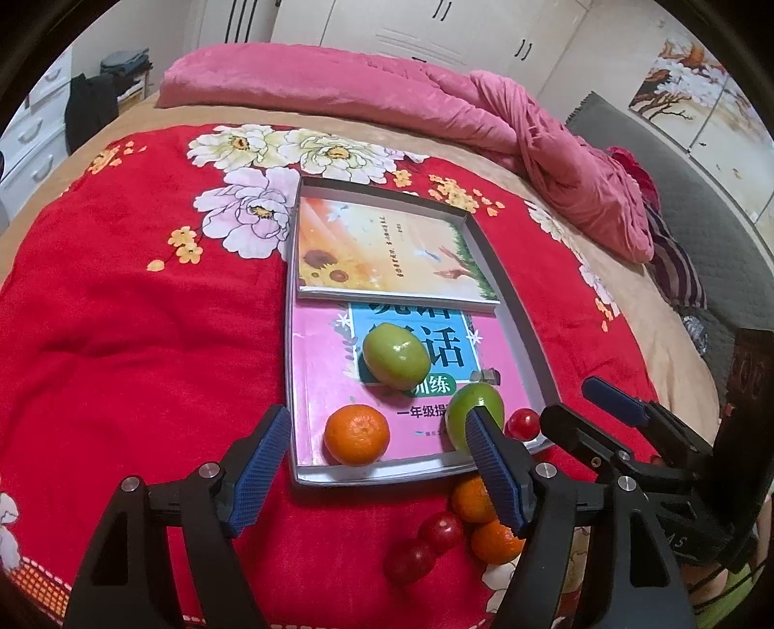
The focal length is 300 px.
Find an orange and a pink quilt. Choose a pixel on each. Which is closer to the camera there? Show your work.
Orange: at (356, 438), depth ~ 16.1 cm
Pink quilt: at (479, 110), depth ~ 61.1 cm
Depths: 16.1 < 61.1
Closer: orange
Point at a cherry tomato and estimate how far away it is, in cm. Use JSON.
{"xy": [409, 560], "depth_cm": 14.3}
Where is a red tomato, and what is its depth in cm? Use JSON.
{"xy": [441, 531], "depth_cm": 15.8}
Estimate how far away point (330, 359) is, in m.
0.22
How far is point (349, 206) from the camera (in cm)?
31.7
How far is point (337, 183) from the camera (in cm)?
31.0
